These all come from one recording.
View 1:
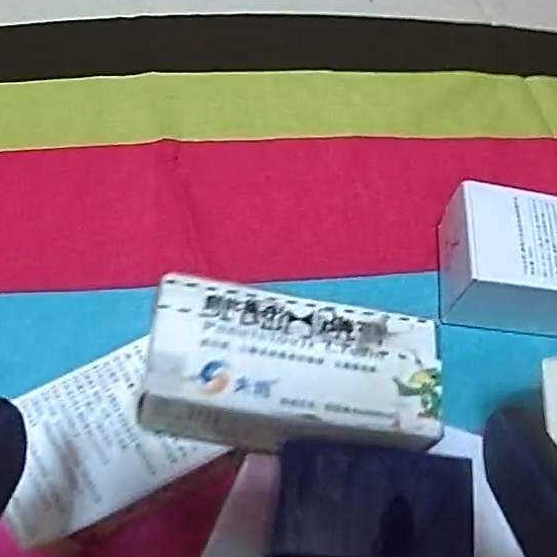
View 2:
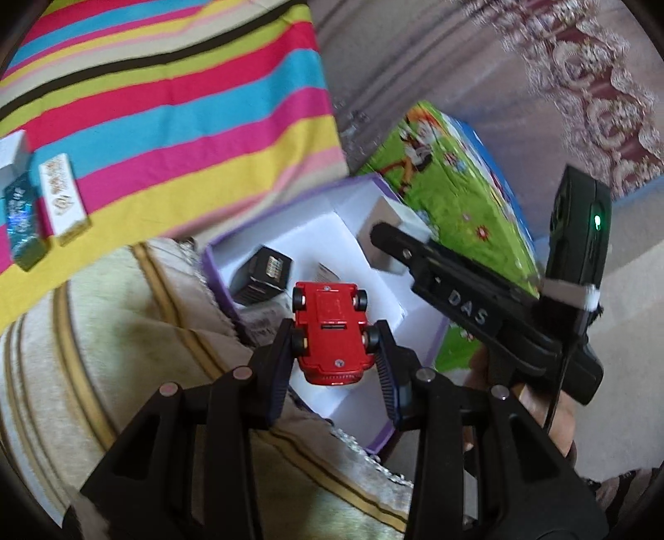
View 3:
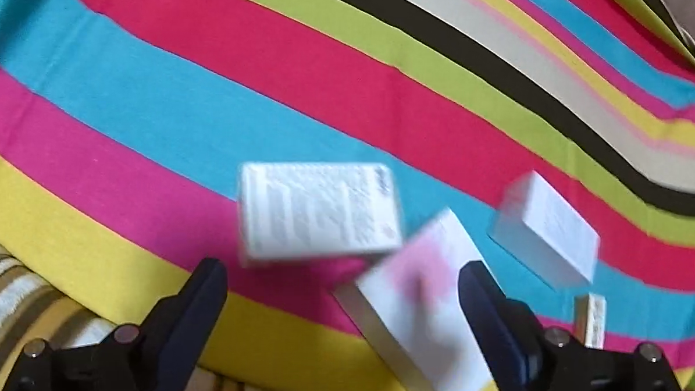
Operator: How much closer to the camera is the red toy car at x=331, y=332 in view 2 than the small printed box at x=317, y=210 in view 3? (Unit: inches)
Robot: 1.3 inches
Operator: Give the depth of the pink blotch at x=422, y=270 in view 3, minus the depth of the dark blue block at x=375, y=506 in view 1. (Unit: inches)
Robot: 1.0 inches
